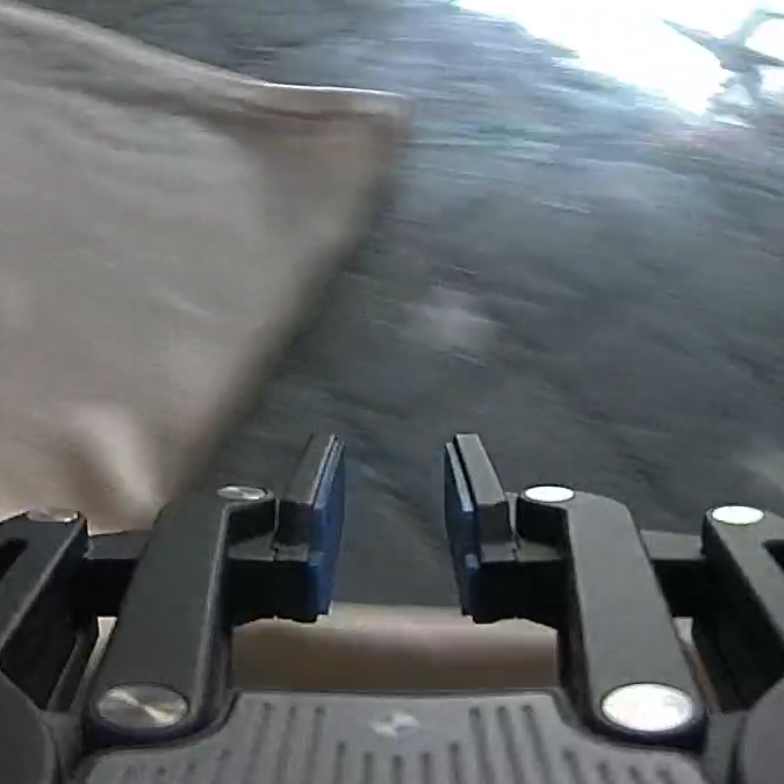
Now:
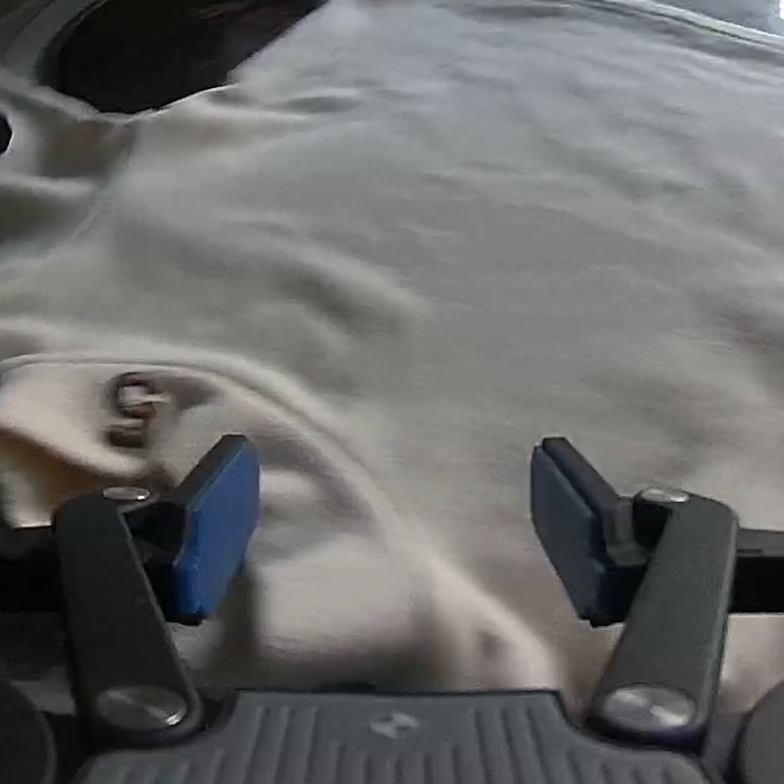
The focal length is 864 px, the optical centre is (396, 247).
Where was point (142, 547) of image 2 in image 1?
on the gripper
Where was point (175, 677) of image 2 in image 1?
on the gripper
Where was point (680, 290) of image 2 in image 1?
out of view
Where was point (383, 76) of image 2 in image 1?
out of view
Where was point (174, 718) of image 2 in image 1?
on the gripper
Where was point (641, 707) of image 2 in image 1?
on the gripper
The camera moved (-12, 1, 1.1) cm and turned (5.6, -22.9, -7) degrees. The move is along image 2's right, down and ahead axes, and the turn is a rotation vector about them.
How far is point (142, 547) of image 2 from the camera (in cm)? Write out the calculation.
Same point in image 1: it moves with the camera, so can't triangulate
Estimated depth ≈ 8.7 cm
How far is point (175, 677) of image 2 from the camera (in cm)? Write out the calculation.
Same point in image 1: it moves with the camera, so can't triangulate
Estimated depth ≈ 5.9 cm
